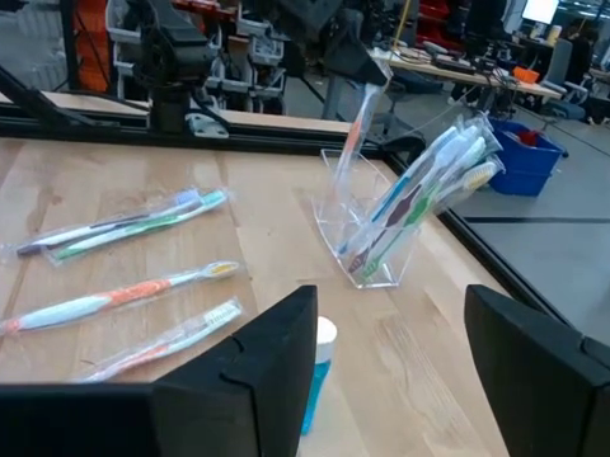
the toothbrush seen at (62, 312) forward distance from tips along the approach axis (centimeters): 17.8
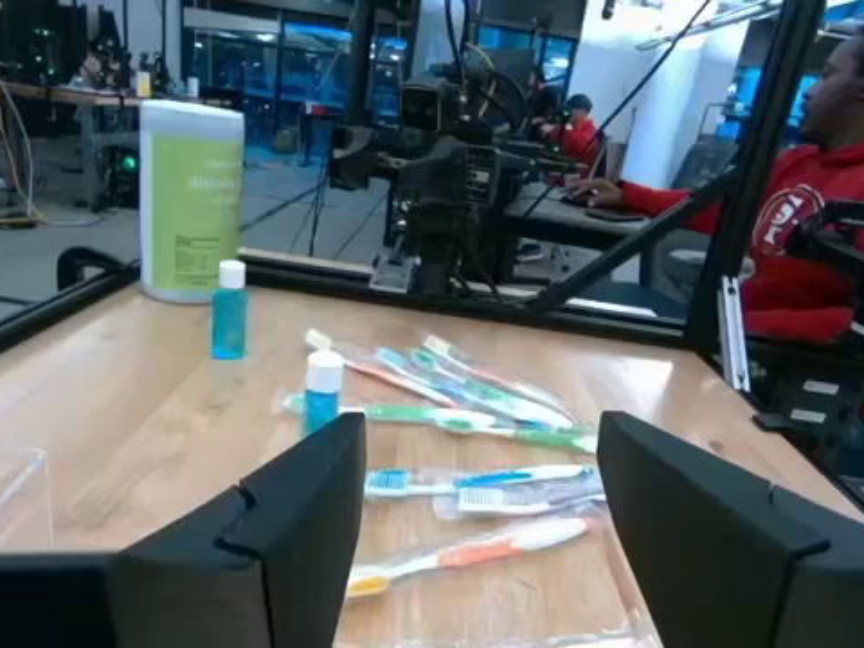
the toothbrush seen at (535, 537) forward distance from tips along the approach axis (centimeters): 20.3
